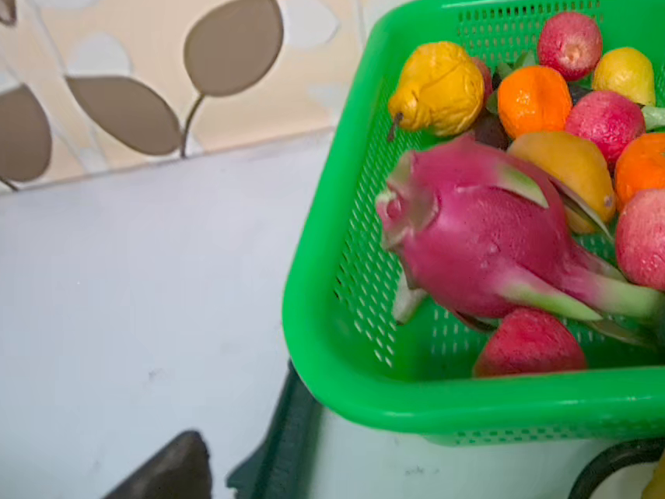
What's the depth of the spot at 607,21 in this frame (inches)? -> The camera is 15.3 inches from the spot at 607,21.
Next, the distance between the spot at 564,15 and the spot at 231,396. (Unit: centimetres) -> 35.3 centimetres
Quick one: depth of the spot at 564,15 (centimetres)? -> The depth is 38.1 centimetres.
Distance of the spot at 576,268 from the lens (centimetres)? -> It's 25.6 centimetres away.
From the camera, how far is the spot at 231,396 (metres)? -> Roughly 0.341 metres.
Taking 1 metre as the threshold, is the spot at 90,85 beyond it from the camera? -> no
